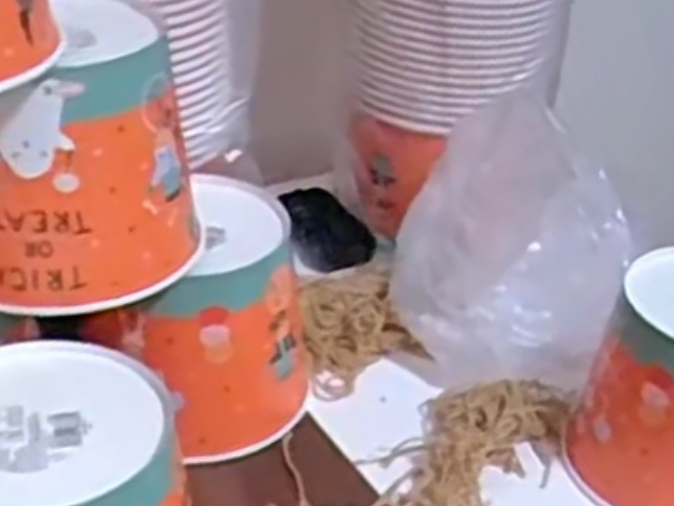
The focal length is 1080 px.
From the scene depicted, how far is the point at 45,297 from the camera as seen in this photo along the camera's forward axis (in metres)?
0.612

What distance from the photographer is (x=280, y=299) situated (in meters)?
0.699

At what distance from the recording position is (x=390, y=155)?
913mm

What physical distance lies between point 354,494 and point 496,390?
127 millimetres

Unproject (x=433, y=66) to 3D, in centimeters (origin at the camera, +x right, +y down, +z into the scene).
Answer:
(7.5, -14.4, 84.7)

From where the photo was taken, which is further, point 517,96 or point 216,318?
point 517,96

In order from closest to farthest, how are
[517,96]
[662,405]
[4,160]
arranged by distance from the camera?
[4,160]
[662,405]
[517,96]

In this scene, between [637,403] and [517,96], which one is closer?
[637,403]

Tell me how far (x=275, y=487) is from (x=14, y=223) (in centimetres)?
24.3

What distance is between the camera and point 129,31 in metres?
0.625

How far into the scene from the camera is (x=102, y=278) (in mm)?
622

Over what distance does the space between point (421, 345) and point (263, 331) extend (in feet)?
0.463

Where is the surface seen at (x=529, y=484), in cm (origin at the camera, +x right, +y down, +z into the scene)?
(12.9, 15.6, 70.8)

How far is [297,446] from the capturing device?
0.735 m

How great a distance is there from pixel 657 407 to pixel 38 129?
393 mm

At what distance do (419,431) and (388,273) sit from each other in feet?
0.456

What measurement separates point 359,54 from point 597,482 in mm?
392

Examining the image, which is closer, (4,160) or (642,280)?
(4,160)

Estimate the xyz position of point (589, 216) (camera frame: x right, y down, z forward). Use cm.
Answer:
(18.9, -2.7, 80.0)

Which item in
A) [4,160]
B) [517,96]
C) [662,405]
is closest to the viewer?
[4,160]

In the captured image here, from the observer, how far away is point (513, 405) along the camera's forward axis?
0.724 metres

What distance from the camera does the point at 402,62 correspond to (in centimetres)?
85.7

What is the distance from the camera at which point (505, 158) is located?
2.464ft
